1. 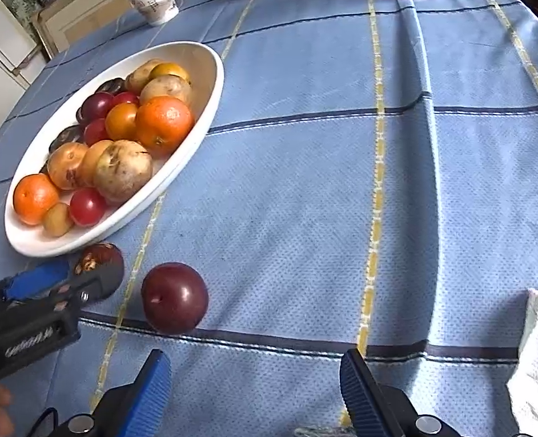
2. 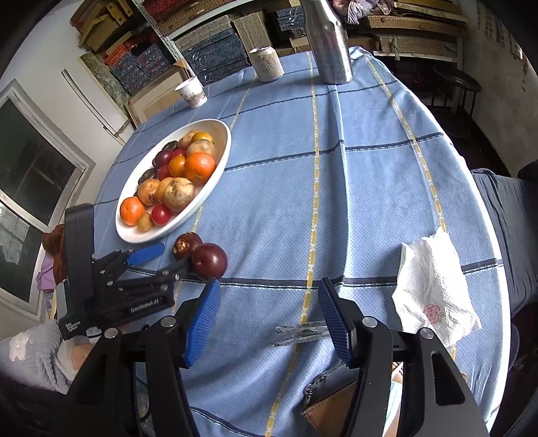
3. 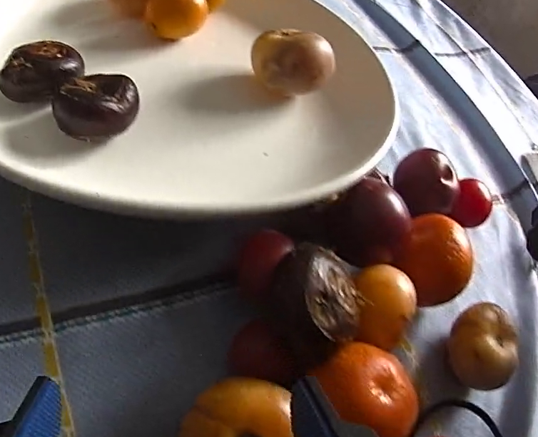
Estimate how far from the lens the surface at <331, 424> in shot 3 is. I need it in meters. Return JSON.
{"answer_m": 0.090}

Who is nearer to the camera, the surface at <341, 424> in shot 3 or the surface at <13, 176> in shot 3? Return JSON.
{"answer": "surface at <341, 424> in shot 3"}

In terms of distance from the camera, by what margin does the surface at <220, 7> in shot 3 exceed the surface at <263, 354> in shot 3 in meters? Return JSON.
{"answer_m": 0.142}

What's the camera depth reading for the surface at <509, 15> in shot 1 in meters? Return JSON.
{"answer_m": 0.242}

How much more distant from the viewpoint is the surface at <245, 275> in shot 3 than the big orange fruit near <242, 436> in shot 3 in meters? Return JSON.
{"answer_m": 0.054}

